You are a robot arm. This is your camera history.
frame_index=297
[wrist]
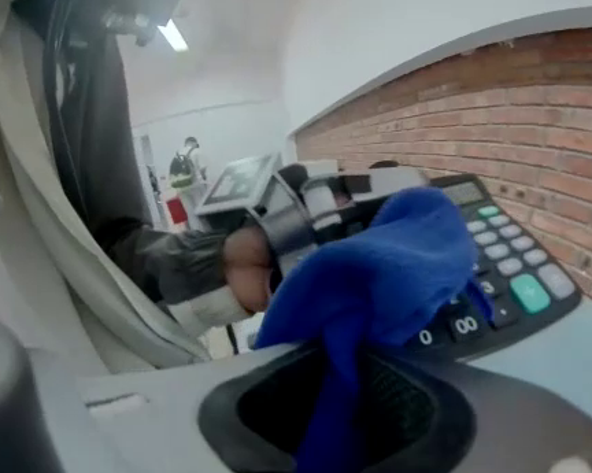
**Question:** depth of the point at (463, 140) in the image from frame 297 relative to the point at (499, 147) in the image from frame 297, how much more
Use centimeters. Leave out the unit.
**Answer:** 13

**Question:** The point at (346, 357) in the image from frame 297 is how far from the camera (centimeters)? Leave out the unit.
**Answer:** 9

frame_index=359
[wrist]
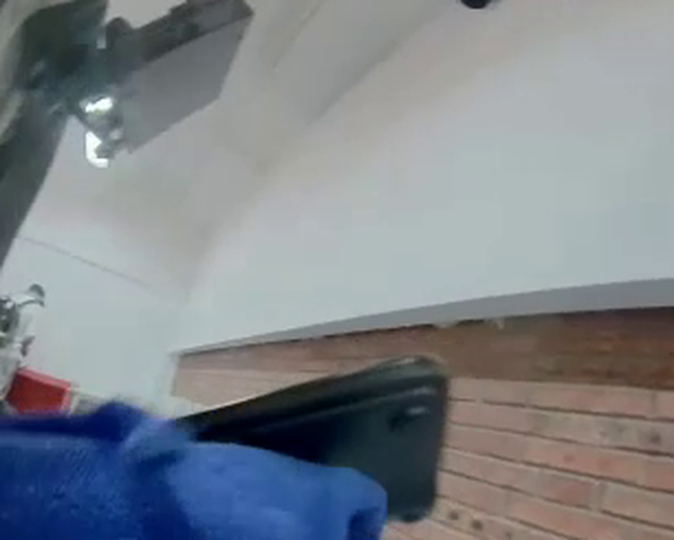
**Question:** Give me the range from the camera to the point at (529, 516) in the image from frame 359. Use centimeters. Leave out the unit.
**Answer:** 49

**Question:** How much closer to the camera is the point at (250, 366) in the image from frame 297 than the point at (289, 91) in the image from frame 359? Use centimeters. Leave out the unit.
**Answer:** 234

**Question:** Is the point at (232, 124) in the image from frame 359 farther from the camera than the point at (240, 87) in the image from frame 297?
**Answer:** no

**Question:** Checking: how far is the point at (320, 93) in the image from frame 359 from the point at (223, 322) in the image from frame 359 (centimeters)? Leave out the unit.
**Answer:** 173

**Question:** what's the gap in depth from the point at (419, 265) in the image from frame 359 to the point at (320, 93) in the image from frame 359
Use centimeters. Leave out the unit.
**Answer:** 147

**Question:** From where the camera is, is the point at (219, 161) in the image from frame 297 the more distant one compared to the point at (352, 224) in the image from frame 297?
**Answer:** yes

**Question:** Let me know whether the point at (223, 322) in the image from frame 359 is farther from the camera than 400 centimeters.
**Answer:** no

